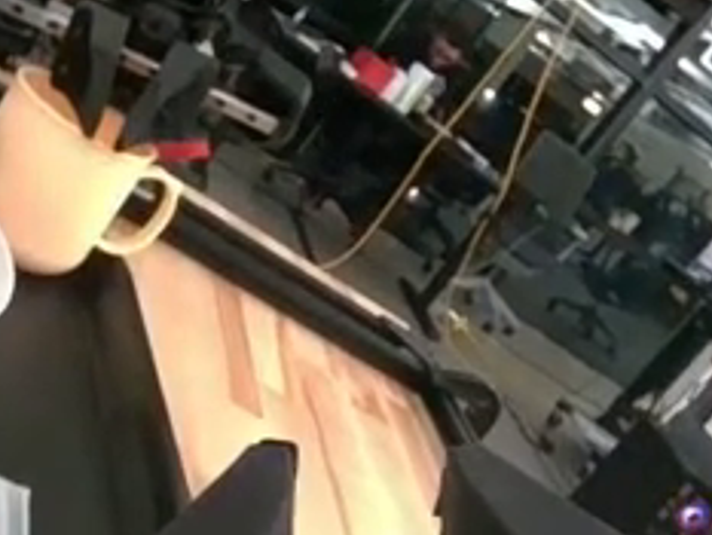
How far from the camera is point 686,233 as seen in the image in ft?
16.979

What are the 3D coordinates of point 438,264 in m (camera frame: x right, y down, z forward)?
(0.412, -0.011, 5.120)

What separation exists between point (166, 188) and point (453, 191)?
4418 mm

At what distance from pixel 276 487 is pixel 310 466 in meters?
0.497

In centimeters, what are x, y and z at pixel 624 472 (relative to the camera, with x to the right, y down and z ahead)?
(96.2, 73.8, 360.4)

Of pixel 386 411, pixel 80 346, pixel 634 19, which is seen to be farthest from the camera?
pixel 634 19

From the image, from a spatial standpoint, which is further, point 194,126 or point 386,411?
point 386,411

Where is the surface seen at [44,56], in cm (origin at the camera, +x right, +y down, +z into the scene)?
(-17.5, -11.8, 55.6)

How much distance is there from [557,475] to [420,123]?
5.404 ft

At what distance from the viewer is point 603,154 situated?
508.4 centimetres

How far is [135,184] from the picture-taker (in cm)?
58.6

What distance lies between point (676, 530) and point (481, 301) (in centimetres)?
193.2

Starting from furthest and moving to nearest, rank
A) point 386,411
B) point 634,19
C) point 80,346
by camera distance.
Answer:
point 634,19 > point 386,411 > point 80,346

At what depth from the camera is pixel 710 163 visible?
16.797 feet

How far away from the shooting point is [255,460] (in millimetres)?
100

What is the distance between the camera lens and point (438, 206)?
503.3 cm

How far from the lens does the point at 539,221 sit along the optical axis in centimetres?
508.8

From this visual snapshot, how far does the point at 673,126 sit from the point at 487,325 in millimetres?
1340

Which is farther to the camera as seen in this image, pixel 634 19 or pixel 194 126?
pixel 634 19

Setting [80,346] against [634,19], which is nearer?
[80,346]

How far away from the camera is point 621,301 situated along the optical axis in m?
5.206

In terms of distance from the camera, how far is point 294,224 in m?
4.478

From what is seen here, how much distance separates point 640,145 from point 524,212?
2.170 feet
